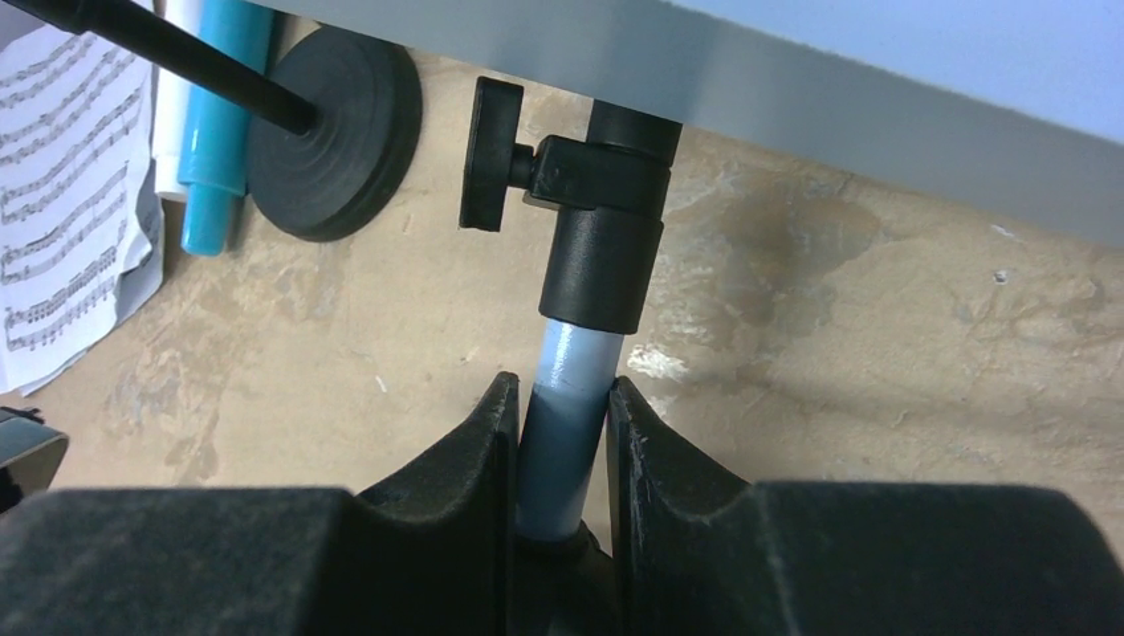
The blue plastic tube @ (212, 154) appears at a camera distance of 0.30m.
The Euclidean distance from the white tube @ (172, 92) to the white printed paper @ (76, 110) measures 0.19m.
